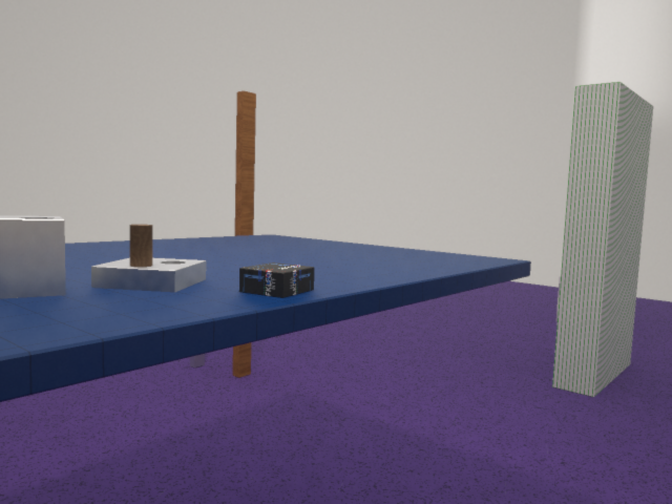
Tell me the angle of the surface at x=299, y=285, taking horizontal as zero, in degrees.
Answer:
~90 deg
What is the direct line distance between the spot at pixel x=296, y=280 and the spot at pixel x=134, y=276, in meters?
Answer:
~0.177 metres
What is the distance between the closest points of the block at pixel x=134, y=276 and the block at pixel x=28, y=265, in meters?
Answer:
~0.028 metres
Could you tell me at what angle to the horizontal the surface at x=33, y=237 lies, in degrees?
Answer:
~90 deg
